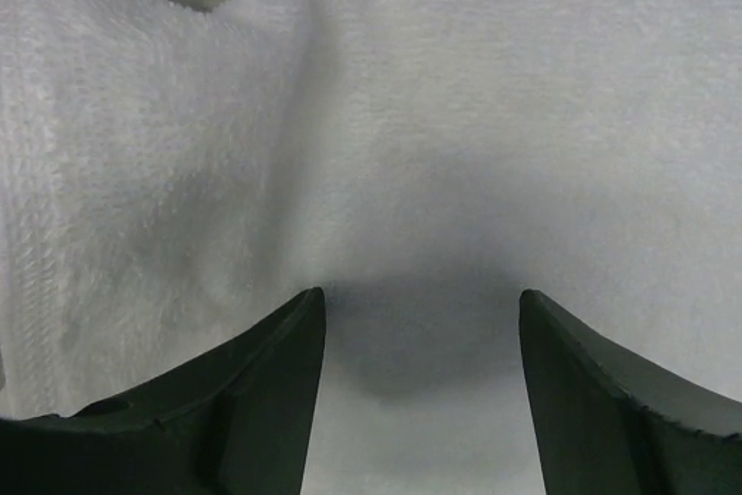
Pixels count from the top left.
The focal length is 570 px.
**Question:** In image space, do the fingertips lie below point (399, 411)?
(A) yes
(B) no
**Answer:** B

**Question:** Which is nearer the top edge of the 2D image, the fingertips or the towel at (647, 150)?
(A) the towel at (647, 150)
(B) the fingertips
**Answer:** A

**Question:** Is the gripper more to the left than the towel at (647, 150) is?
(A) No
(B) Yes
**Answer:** B

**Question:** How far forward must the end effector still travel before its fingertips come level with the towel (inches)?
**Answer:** 1.0 inches

